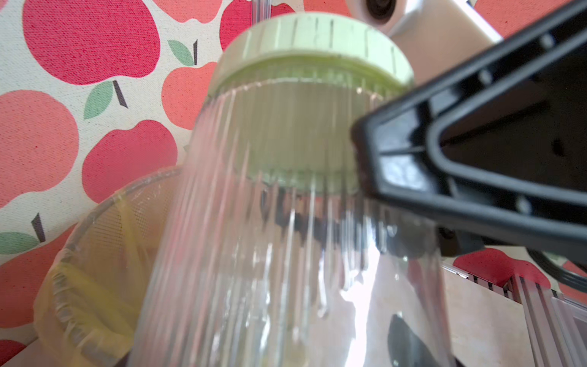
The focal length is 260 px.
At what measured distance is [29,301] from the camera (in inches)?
15.17

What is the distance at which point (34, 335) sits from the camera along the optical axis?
0.404 m

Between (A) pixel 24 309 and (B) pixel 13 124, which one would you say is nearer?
(B) pixel 13 124

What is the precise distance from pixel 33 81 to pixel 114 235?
24.2cm

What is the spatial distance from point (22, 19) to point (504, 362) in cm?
85.6

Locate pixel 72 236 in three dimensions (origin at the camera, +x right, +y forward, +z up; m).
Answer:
(-0.195, 0.220, -0.044)

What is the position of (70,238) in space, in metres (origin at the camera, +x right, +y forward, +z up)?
(-0.195, 0.219, -0.045)

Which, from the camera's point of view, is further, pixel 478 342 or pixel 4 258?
pixel 478 342

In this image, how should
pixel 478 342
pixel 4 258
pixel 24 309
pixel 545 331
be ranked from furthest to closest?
pixel 545 331 → pixel 478 342 → pixel 24 309 → pixel 4 258

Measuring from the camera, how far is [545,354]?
47.3 cm

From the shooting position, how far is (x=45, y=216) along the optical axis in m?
0.376

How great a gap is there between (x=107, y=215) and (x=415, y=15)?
0.965 ft

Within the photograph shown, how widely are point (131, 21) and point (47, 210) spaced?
30.6 centimetres

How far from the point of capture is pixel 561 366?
45.8cm

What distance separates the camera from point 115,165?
0.448 metres

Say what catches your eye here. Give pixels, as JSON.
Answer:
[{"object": "wide ribbed clear jar", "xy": [282, 272]}]

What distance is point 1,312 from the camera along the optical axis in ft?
1.177

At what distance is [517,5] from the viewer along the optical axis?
42.7cm
